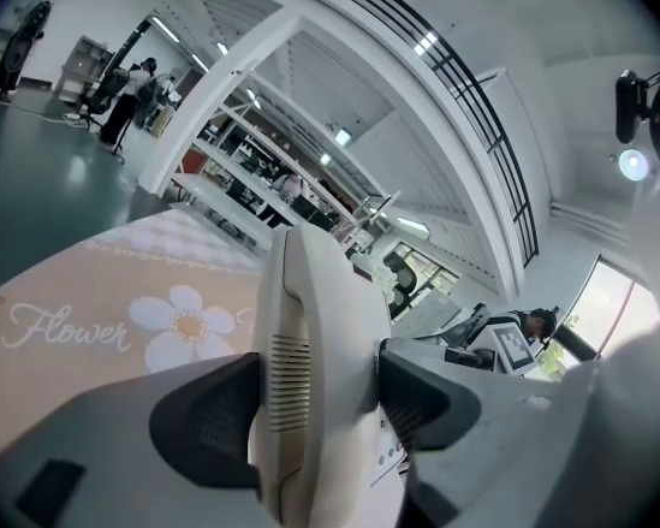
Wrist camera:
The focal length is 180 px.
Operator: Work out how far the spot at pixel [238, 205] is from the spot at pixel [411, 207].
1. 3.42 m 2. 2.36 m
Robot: 1. 3.42 m
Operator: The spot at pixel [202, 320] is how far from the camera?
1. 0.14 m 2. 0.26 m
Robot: 2. 0.26 m
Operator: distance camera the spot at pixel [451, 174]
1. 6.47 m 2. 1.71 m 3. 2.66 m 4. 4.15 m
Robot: 2. 1.71 m
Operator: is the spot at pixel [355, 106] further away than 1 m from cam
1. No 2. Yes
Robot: 2. Yes
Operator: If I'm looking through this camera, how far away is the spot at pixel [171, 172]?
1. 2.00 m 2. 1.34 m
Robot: 2. 1.34 m
